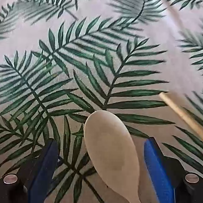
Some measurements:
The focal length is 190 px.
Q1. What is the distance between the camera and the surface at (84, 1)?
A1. 23.9 centimetres

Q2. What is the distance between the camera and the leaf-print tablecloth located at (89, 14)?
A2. 22.2 centimetres

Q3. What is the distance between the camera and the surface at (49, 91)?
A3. 16.7 centimetres

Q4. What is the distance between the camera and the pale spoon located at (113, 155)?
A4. 12.4 centimetres

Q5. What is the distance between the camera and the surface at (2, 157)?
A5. 13.7 centimetres

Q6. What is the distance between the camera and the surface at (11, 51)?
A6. 19.5 centimetres

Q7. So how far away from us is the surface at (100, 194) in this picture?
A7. 12.4 centimetres

